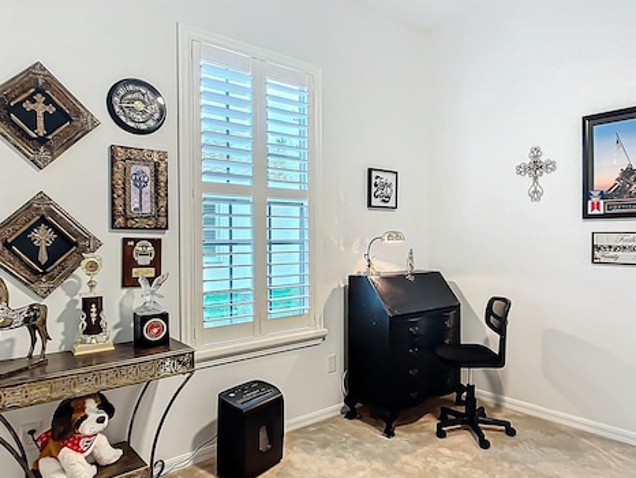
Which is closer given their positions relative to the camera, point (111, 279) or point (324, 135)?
point (111, 279)

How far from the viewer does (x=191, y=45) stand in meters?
2.77

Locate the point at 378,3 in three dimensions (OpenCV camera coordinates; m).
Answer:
(0.48, -1.84, 3.58)

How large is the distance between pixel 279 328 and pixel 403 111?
2.08 m

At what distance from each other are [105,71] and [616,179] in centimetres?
310

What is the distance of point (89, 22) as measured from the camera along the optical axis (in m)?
2.45

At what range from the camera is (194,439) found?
2.86 m

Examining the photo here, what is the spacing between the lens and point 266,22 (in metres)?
3.10

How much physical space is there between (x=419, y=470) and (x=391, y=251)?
1.70 metres

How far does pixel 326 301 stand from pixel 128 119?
177 centimetres

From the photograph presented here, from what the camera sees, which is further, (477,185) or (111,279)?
(477,185)

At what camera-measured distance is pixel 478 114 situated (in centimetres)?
373

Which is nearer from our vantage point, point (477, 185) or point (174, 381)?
point (174, 381)

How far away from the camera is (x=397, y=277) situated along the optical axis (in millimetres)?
3470

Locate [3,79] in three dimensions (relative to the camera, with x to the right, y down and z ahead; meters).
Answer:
(-1.43, -0.73, 2.24)

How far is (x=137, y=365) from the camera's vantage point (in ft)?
7.18

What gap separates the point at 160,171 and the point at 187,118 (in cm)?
35

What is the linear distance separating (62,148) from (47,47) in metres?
0.49

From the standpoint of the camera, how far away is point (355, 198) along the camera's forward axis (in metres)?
3.61

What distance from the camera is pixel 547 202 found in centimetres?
330

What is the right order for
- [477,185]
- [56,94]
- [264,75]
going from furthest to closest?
[477,185]
[264,75]
[56,94]

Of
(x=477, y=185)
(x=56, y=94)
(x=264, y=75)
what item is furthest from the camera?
(x=477, y=185)

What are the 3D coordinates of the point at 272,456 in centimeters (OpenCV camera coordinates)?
(-25, 122, 272)
